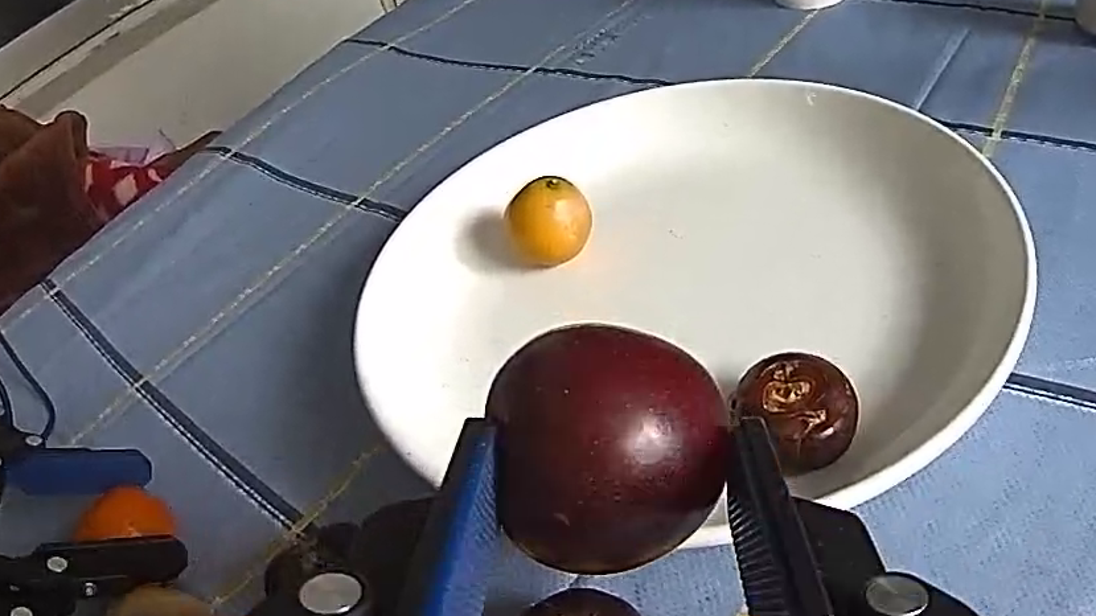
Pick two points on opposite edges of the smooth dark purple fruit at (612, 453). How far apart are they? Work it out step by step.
Actual size ~ 3.9 cm
Edge pixels: (600, 326), (623, 570)
Size in pixels = sqrt((623 - 600)**2 + (570 - 326)**2) = 245 px
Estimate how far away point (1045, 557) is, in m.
0.20
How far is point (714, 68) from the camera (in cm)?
50.5
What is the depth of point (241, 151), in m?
0.54
